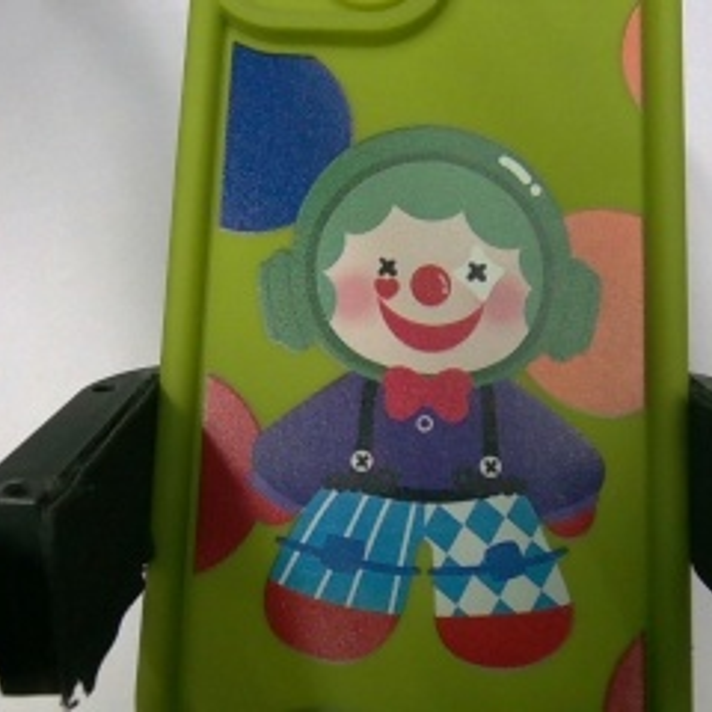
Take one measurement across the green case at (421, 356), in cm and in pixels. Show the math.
Real size ≈ 6.6 cm
Edge pixels: (164, 356), (683, 356)
Size in the image = 683 − 164 = 519 px
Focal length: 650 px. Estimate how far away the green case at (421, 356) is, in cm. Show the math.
Distance from the camera = focal length × real size ÷ size in the image = 650 × 6.6 ÷ 519 = 8.3 cm
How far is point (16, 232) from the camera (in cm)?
16.2
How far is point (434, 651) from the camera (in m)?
0.081
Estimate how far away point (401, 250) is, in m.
0.084
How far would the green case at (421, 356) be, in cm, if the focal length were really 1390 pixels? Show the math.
Distance from the camera = focal length × real size ÷ size in the image = 1390 × 6.6 ÷ 519 = 17.7 cm
